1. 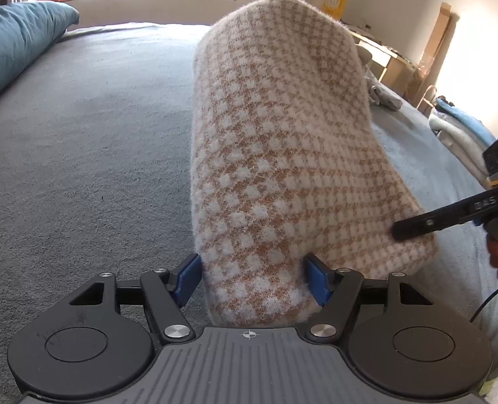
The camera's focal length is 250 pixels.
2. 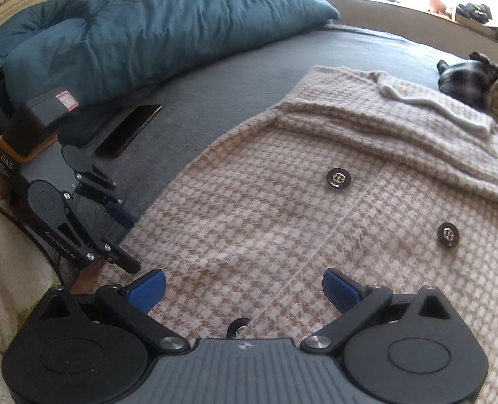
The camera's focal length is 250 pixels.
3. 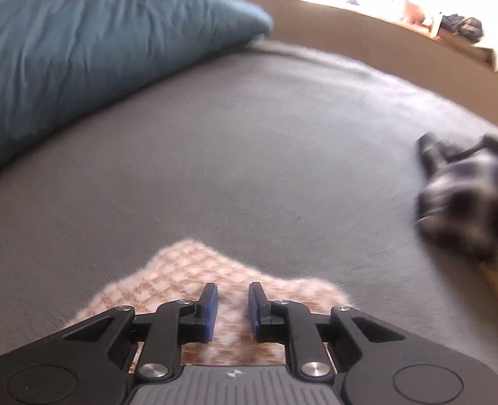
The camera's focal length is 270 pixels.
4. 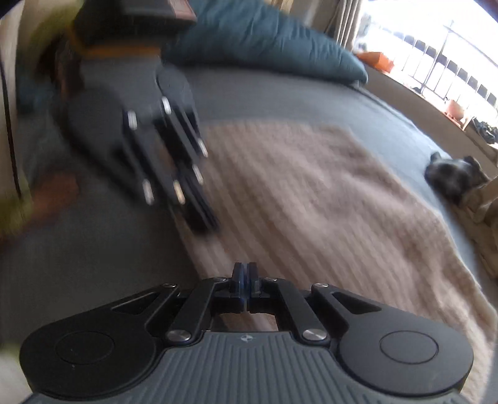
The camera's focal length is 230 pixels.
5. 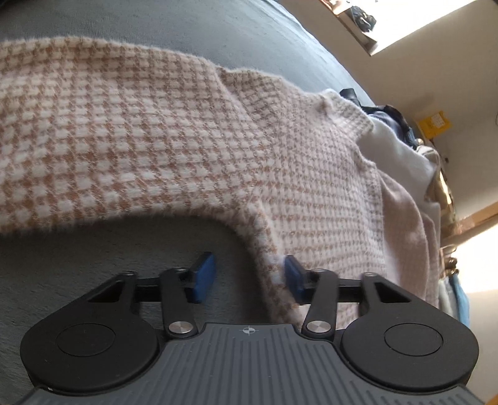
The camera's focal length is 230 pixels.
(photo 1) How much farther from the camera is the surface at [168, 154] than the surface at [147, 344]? 21.6 cm.
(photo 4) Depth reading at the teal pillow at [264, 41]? 53.1 cm.
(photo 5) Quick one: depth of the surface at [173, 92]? 16.6 cm.
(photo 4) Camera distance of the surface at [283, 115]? 41.1 cm.
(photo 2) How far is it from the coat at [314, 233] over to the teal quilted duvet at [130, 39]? 52.7 cm.
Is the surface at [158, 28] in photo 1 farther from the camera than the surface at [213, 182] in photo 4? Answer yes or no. Yes.
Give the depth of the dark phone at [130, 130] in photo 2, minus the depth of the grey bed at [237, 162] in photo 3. 11.9 cm.
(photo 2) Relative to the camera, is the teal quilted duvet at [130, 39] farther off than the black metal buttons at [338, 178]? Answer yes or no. Yes.
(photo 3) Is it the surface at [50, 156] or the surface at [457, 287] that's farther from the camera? The surface at [50, 156].
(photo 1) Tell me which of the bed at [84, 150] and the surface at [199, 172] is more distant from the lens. The bed at [84, 150].
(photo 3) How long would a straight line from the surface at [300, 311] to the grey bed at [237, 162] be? 25.4 cm.
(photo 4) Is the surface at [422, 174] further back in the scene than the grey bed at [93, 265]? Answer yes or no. Yes.
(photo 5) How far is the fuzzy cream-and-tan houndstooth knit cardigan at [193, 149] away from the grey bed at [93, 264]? 10.0 cm.
